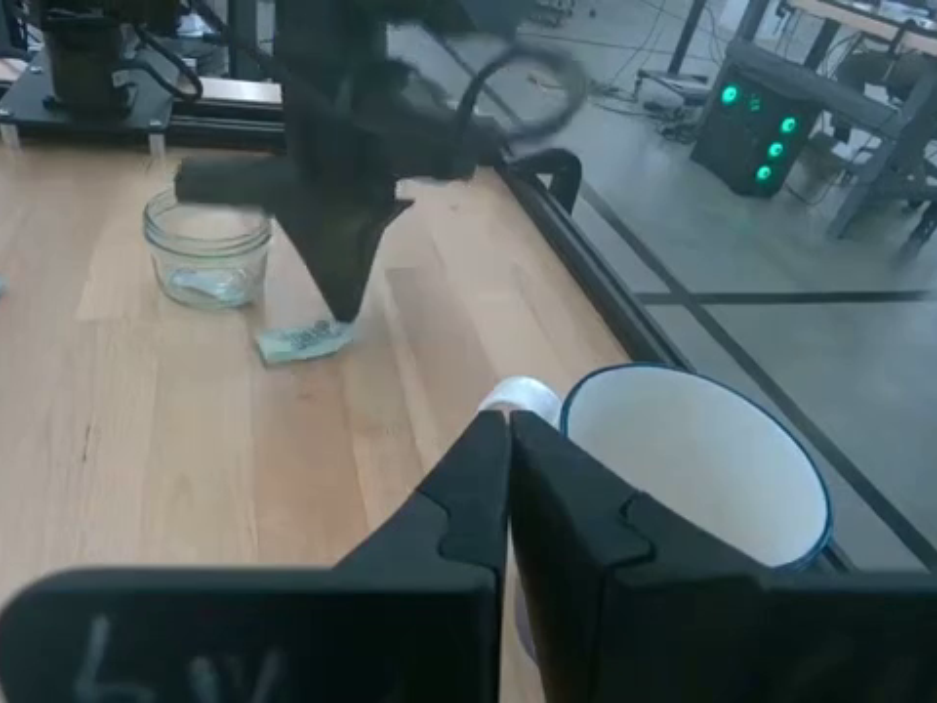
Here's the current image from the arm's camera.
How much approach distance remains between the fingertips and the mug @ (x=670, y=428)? 0.107 metres
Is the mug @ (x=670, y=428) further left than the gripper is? No
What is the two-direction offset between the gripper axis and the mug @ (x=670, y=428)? Right 0.070 metres, down 0.050 metres
